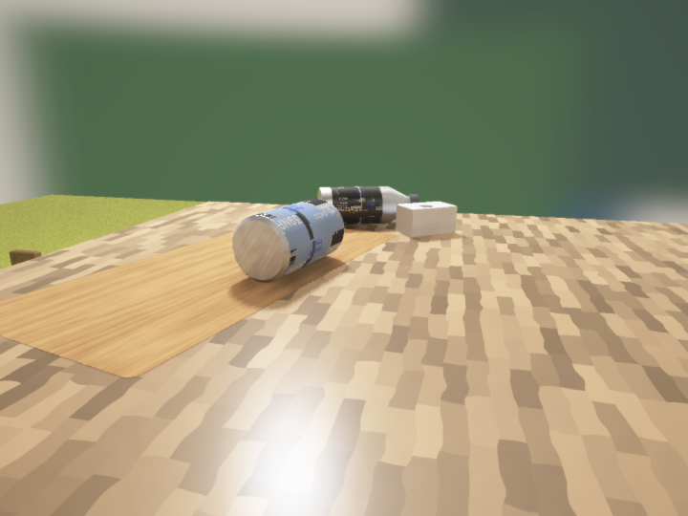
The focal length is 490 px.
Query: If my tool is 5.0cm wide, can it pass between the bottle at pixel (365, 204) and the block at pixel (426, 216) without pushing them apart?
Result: nope
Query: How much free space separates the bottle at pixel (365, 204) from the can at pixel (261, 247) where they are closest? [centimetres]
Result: 12.8
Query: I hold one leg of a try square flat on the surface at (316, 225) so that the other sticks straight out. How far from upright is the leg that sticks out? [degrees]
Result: 63
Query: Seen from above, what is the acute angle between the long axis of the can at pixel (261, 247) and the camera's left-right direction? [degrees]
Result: 64
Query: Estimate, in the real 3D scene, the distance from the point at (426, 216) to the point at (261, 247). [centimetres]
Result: 28.7
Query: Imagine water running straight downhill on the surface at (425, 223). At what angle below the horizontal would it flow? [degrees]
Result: 90
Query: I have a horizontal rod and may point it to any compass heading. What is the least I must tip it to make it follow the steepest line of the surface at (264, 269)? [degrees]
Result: 90
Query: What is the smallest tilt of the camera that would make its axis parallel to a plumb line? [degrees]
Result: 74
